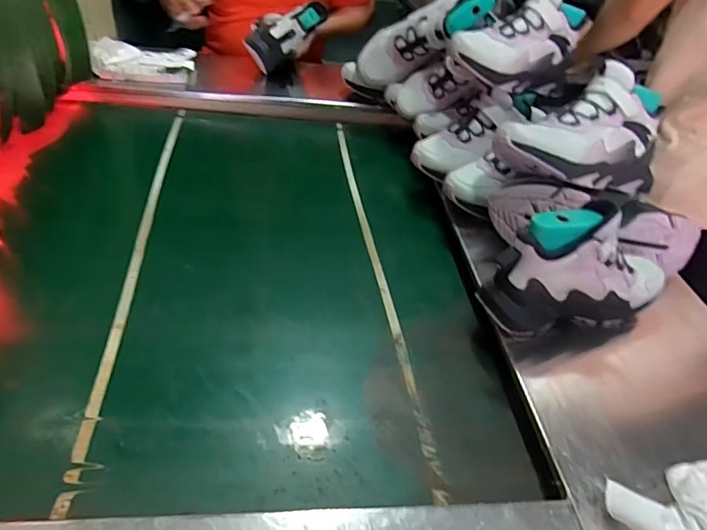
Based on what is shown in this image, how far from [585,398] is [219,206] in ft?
1.748

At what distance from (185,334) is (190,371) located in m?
0.051

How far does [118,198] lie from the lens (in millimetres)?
997

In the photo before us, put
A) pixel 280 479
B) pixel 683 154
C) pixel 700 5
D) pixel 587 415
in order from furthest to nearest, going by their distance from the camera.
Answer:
pixel 683 154
pixel 700 5
pixel 587 415
pixel 280 479

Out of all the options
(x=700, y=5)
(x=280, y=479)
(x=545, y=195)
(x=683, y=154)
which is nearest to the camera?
(x=280, y=479)

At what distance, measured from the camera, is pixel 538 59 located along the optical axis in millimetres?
734

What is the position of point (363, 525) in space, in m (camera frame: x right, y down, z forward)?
(0.007, 0.199, 0.383)

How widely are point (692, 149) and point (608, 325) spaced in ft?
1.338

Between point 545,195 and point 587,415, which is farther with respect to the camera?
point 545,195

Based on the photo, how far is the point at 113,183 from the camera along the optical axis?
0.981 meters

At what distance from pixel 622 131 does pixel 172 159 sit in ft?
2.195

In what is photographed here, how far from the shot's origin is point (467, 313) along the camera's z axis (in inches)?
24.56

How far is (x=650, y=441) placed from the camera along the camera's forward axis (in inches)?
18.87

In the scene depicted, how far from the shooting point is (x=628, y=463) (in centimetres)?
45.5

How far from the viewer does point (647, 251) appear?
64.2 centimetres

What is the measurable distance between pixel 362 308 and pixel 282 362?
0.416 feet

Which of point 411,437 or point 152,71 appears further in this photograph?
point 152,71

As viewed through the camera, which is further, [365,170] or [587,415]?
[365,170]

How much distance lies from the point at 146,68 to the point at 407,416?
840 mm

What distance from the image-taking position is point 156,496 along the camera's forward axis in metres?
0.410

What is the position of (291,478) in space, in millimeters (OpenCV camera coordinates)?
(-54, 186, 438)

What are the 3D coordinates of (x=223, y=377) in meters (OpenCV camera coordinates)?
(-0.133, 0.115, 0.510)

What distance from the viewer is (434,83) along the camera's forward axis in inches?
33.80
